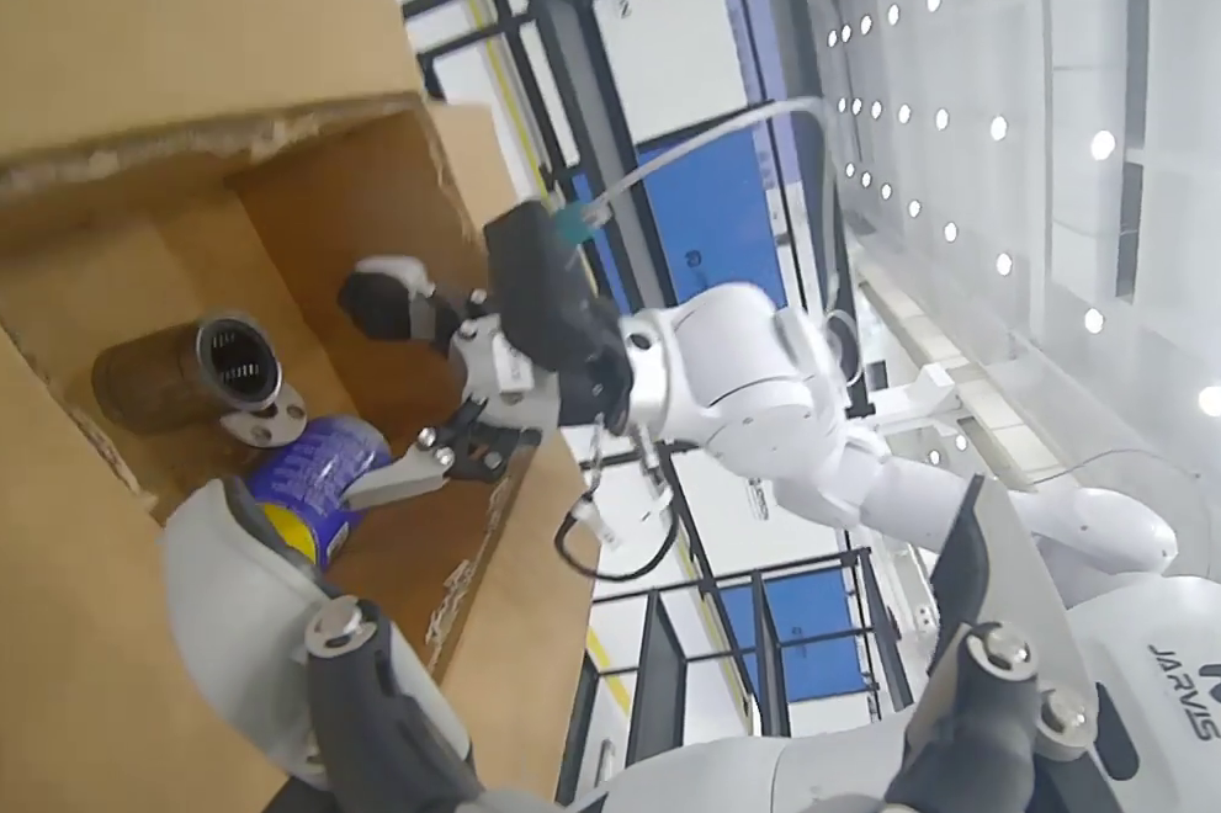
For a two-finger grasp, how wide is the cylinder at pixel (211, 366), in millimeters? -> Approximately 48 mm
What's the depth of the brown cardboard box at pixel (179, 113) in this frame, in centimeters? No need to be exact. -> Approximately 18 cm
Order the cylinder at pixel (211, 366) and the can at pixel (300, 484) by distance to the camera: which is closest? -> The cylinder
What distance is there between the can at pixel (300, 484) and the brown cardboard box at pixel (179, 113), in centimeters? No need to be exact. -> Approximately 21 cm
